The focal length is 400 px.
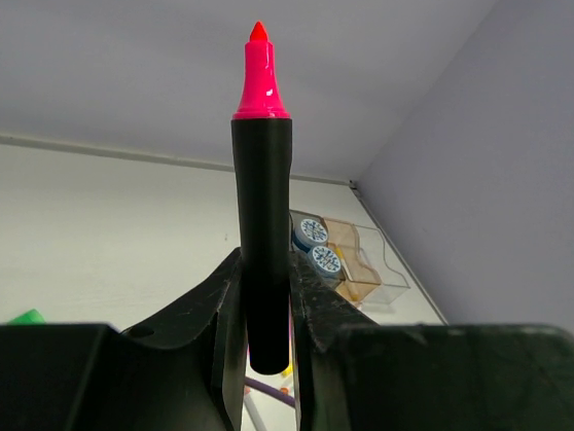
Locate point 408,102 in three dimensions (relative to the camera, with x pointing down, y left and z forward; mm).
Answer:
(-283, -305, 1002)

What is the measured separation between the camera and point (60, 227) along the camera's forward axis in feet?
1.88

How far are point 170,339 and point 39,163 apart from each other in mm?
688

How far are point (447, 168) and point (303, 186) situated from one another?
13.51 inches

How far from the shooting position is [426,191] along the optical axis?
38.93 inches

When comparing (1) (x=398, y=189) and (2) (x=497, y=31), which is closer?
(2) (x=497, y=31)

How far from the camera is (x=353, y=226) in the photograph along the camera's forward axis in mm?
842

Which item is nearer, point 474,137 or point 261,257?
point 261,257

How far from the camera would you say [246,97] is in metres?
0.10

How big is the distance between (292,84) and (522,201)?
523mm

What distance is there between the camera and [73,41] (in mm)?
597

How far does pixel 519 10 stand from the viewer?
2.711 ft

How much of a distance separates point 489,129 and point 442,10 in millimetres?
267

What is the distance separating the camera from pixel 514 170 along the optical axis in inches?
32.45

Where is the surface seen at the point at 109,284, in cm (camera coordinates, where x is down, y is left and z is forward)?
(9.4, 24.4, 55.0)

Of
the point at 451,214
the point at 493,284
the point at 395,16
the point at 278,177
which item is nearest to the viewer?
the point at 278,177

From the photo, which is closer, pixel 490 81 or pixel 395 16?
pixel 395 16

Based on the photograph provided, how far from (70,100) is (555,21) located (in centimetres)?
90.8

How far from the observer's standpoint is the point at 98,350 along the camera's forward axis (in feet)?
0.12

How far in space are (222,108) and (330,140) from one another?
31.0 cm

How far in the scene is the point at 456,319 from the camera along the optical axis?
2.993 ft

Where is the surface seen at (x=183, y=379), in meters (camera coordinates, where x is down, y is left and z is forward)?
(0.020, 0.013, 0.050)

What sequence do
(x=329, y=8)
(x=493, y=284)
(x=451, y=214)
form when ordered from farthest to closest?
(x=451, y=214)
(x=493, y=284)
(x=329, y=8)
